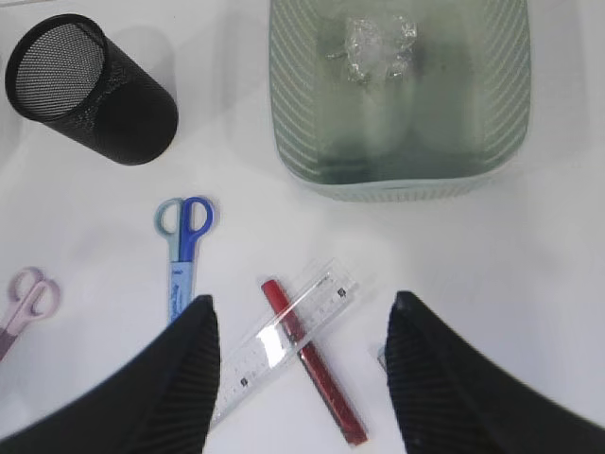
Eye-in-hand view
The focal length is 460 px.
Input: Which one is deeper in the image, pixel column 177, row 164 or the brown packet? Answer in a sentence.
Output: I can't spot any brown packet.
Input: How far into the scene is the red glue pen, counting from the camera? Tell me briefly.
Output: Somewhere near 32.7 cm.
